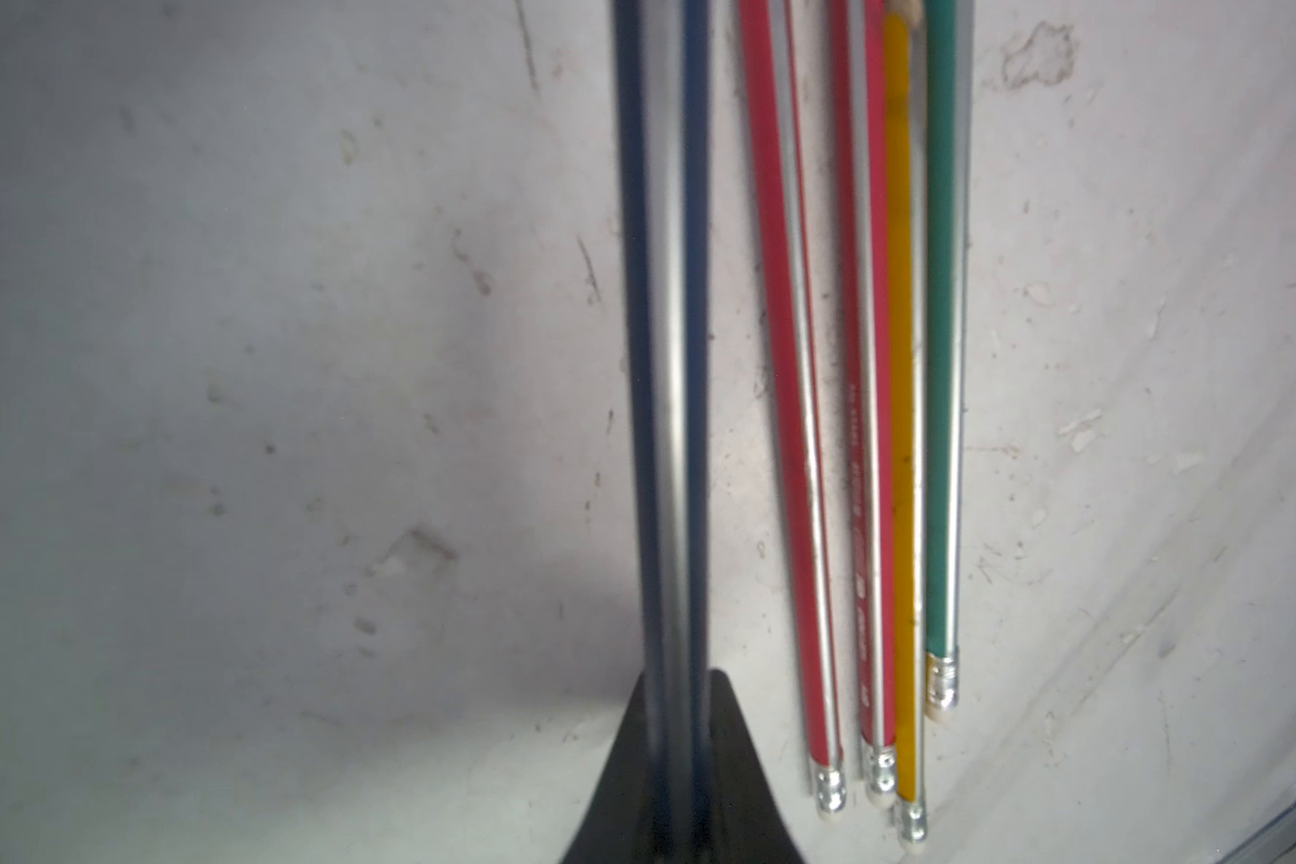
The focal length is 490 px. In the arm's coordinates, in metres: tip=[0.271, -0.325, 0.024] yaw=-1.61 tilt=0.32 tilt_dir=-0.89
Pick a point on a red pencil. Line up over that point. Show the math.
Red pencil: at (767, 37)
Going straight down, the gripper lands at: (685, 677)
Gap right in the picture ≈ 0.012 m
Gap up in the picture ≈ 0.105 m
Picture right, in the arm's axes = (cos(yaw), sin(yaw)) = (cos(-1.61), sin(-1.61)) = (-0.039, -0.999)
Picture up, in the arm's axes = (-sin(yaw), cos(yaw)) = (0.999, -0.039)
Move = gap right · picture right + gap up · picture up = 0.012 · (-0.039, -0.999) + 0.105 · (0.999, -0.039) = (0.104, -0.016) m
Goal = tip + move = (0.271, -0.325) + (0.104, -0.016) = (0.375, -0.341) m
Distance to move = √(0.104² + (-0.016)²) = 0.105 m
Lined up to begin with (within 0.02 m)? 0.105 ≥ 0.02, so no
